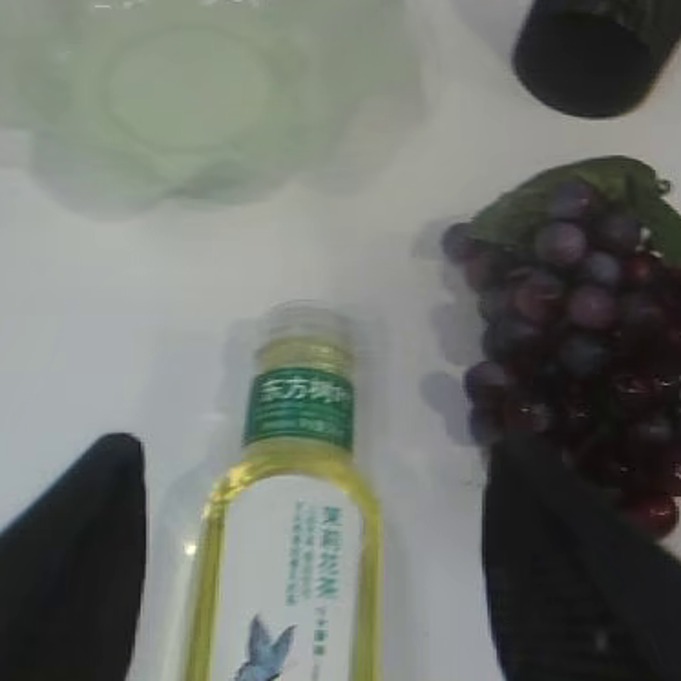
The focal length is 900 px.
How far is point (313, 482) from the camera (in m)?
0.289
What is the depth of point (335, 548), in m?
0.277
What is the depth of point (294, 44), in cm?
47.9
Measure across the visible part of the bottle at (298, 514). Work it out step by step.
Physical size ≈ 5.6 cm
Opposite edges: (205, 513), (379, 516)
Size in pixels = √((379 - 205)² + (516 - 513)²) = 174 px
